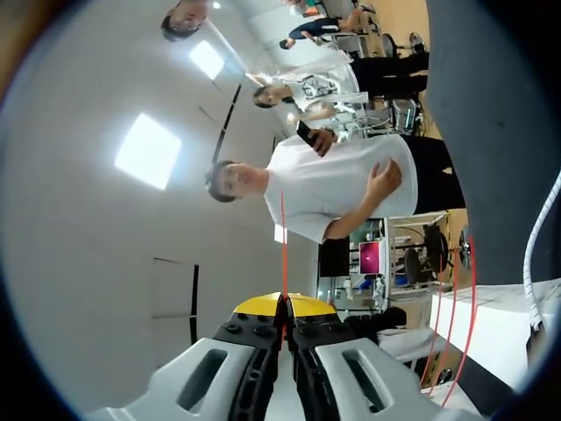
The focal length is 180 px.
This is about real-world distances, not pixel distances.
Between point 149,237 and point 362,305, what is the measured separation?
5880 millimetres

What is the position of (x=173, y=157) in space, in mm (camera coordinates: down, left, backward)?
(-583, 1139, -1584)

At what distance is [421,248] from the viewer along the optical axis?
6.927 ft

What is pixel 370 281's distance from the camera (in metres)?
3.08

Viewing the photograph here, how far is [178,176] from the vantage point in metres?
1.68

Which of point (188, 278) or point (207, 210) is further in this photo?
point (207, 210)

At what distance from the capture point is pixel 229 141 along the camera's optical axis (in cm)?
249.8

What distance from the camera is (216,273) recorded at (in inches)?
83.72

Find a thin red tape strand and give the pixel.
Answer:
(285,267)

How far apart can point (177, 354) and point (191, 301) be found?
68.5 centimetres

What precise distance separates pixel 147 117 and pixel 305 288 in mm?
5608

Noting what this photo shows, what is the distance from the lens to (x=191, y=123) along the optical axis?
5.940ft

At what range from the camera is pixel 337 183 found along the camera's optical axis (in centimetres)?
67.8

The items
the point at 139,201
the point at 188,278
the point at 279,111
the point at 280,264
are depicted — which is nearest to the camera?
the point at 139,201

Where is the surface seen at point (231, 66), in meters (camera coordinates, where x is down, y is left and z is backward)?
(-2.676, 0.965, -2.442)

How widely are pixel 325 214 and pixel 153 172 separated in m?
1.57

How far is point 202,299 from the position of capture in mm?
1830

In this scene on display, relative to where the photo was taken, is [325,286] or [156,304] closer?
[156,304]
